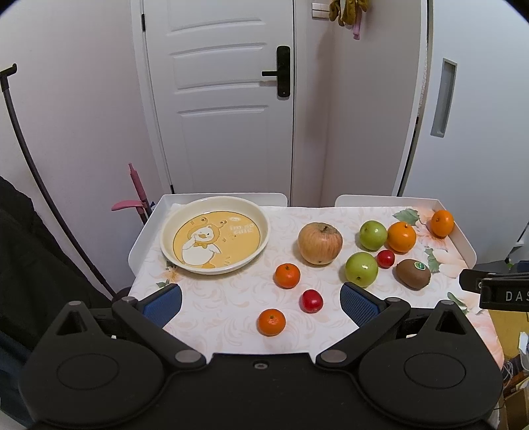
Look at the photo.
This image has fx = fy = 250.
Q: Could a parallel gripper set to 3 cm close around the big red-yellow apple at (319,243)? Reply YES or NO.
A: NO.
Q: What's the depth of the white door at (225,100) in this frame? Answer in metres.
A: Around 1.147 m.
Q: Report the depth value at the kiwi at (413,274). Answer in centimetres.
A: Around 34.0 cm.
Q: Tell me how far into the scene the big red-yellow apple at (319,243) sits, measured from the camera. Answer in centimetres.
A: Around 36.7 cm.
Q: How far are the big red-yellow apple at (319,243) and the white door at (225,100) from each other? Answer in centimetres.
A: Around 108.0 cm.
